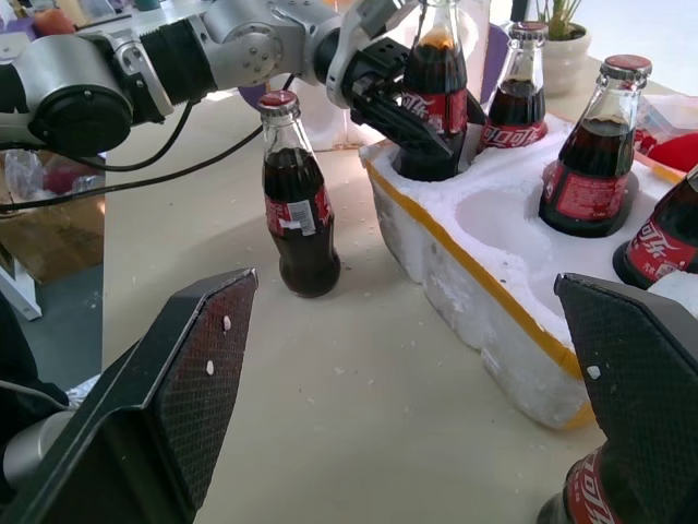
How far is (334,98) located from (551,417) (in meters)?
0.277

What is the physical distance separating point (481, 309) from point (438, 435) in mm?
94

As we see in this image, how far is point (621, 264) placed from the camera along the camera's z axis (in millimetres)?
278

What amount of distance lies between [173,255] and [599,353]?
0.443 m

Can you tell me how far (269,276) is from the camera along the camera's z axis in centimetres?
42.6

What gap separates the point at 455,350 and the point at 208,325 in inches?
11.77

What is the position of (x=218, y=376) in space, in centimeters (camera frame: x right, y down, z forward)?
(-2.2, 2.0, 7.7)

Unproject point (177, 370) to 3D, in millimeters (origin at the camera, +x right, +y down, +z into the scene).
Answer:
(-24, 16, 62)

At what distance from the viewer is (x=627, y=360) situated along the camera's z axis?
2.94 inches

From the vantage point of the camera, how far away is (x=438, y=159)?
33.4cm

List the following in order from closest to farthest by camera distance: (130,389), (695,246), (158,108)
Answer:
(130,389) < (695,246) < (158,108)

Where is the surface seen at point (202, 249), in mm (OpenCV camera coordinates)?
(-152, -13, 463)

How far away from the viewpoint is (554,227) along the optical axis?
322 mm

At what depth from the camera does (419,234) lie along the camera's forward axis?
0.332 metres

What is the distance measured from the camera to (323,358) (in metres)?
0.354

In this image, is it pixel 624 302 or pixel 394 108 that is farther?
pixel 394 108

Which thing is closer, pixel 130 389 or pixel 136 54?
pixel 130 389

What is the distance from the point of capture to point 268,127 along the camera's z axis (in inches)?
11.55

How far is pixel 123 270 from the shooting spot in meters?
0.453

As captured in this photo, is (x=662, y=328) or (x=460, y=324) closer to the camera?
(x=662, y=328)

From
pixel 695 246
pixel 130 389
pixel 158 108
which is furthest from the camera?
pixel 158 108

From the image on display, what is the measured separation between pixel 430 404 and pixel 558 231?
16.0 centimetres

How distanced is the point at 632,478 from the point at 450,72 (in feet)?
0.948
